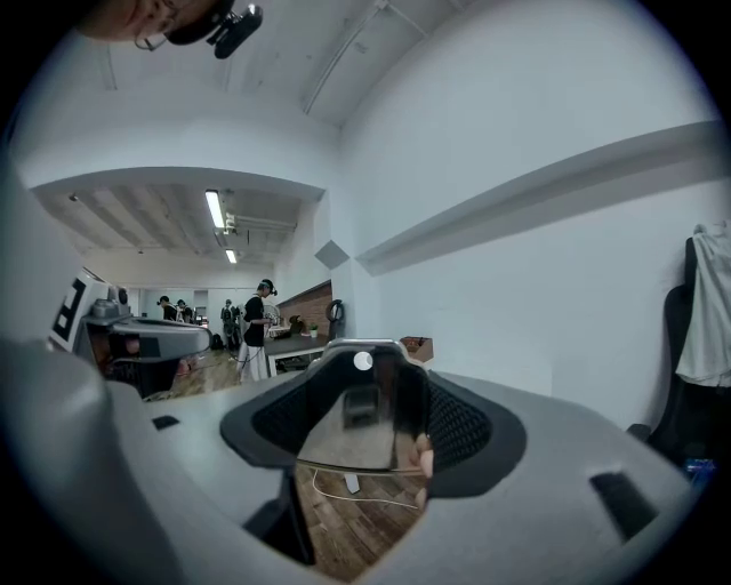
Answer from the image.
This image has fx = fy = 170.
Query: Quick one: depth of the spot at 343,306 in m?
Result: 1.40
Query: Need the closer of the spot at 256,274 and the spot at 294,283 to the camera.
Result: spot at 294,283
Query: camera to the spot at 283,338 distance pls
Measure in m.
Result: 2.13
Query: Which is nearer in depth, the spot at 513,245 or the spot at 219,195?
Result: spot at 513,245
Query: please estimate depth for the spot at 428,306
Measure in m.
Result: 0.97
